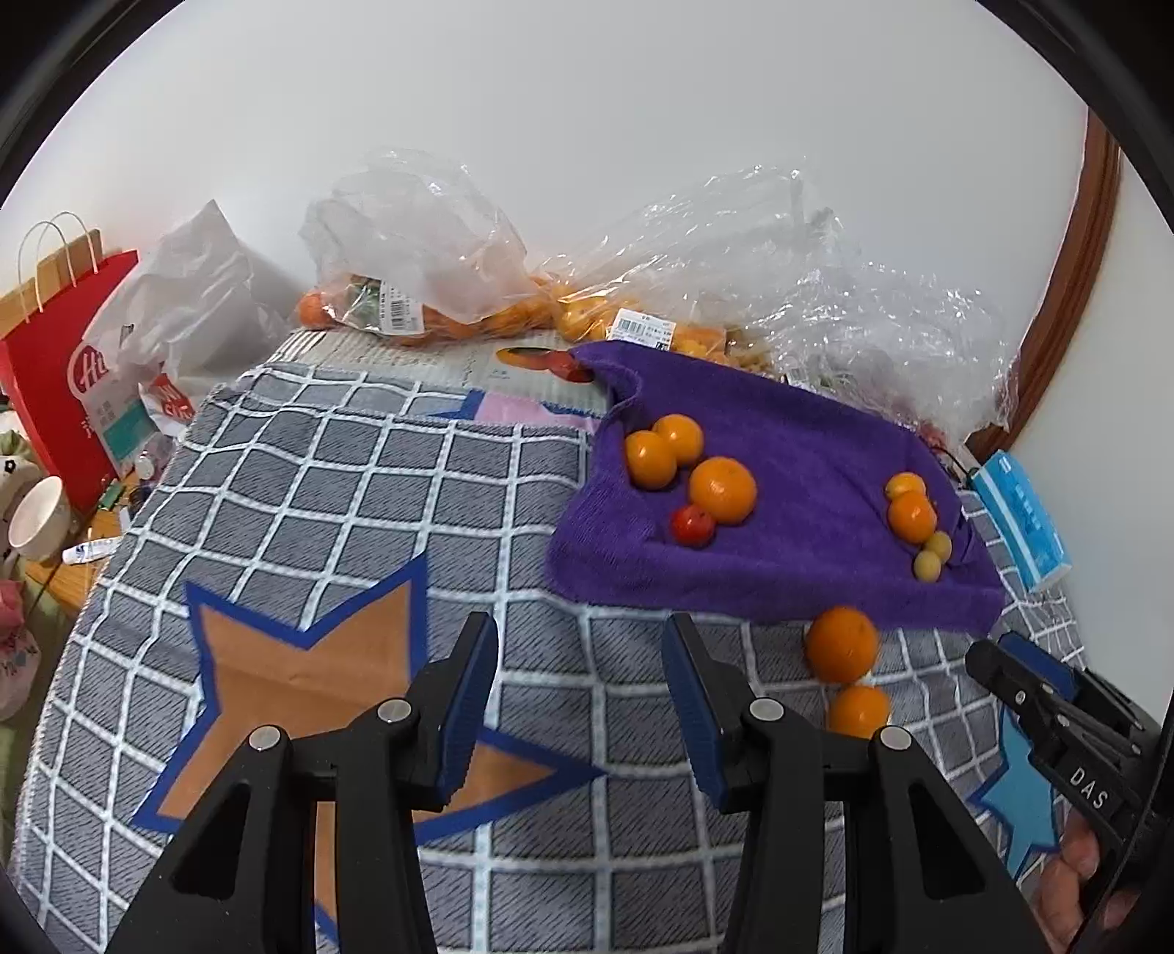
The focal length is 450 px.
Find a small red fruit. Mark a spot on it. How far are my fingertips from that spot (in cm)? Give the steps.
Where the fingertips would meet: pixel (578, 627), depth ≈ 13.1 cm
Small red fruit: pixel (695, 528), depth ≈ 23.5 cm
Ahead = object depth - fingertip depth = 23.5 - 13.1 = 10.4 cm
Right of the fingertips ≈ 6.2 cm
Down from the fingertips ≈ -2.5 cm
Distance = sqrt(ahead^2 + right^2 + down^2) = sqrt(10.4^2 + 6.2^2 + (-2.5)^2) = 12.4 cm
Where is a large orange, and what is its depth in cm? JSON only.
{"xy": [841, 643], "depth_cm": 19.1}
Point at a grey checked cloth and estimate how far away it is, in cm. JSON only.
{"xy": [303, 485], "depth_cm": 22.3}
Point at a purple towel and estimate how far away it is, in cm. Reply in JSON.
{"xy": [817, 544], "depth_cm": 26.9}
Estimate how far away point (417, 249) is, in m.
0.230
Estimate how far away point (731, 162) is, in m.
0.339
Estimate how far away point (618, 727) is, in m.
0.169
